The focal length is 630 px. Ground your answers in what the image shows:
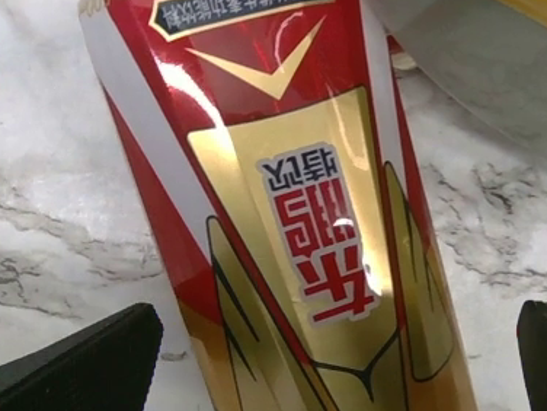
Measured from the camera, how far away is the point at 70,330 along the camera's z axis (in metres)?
0.194

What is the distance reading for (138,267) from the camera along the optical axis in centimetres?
19.5

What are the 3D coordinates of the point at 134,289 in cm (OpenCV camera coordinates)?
(-4.0, 2.5, 19.5)

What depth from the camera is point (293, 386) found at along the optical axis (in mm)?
135

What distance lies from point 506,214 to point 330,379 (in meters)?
0.104

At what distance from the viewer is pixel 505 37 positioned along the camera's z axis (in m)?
0.119

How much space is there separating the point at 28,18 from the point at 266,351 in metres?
0.122

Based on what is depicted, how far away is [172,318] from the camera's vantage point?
7.72 inches

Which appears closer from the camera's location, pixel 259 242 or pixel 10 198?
pixel 259 242

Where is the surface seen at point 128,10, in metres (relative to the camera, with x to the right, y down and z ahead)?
(-0.028, -0.038, 0.133)

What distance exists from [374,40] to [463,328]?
108 millimetres

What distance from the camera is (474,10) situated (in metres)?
0.115

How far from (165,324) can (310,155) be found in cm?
8.8

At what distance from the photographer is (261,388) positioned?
138 millimetres

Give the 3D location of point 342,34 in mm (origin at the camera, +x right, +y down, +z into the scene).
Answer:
(15, -36, 135)

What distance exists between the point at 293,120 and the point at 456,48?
0.130 feet

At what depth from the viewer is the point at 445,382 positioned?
14.3 centimetres

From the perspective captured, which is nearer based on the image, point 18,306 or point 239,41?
point 239,41

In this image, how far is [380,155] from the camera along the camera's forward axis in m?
0.138
